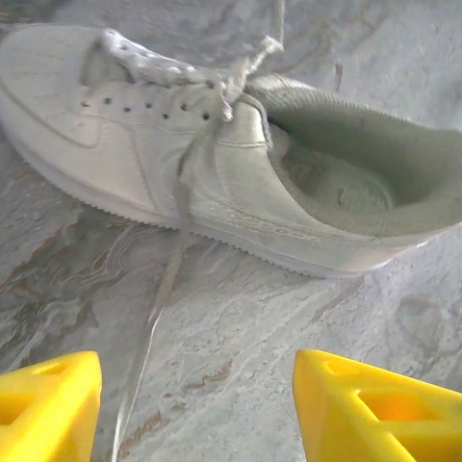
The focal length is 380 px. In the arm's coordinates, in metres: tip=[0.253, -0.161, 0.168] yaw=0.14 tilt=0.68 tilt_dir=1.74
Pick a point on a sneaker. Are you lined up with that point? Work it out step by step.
Sneaker: pixel (206, 155)
Where the gripper would land, going straight down: (203, 342)
Error right in the picture ≈ 0.003 m
Error up in the picture ≈ 0.091 m
Picture right, in the arm's axes = (cos(yaw), sin(yaw)) = (cos(0.14), sin(0.14)) = (0.990, 0.140)
Picture up, in the arm's axes = (-sin(yaw), cos(yaw)) = (-0.140, 0.990)
Move = error right × picture right + error up × picture up = 0.003 × (0.990, 0.140) + 0.091 × (-0.140, 0.990) = (-0.010, 0.091) m
New position = tip + move = (0.253, -0.161) + (-0.010, 0.091) = (0.243, -0.070) m
Length of the move = √((-0.010)² + 0.091²) = 0.092 m
Lined up (within 0.02 m)? 0.092 ≥ 0.02, so no
